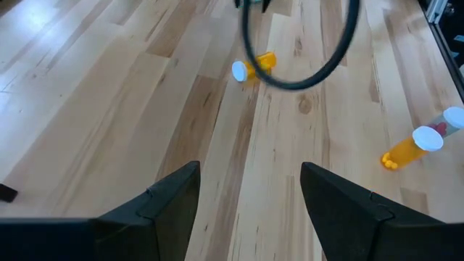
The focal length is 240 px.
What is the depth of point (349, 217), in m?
0.071
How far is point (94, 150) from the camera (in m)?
0.249
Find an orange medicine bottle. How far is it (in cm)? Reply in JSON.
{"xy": [424, 142], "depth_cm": 23.5}
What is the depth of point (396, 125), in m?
0.321
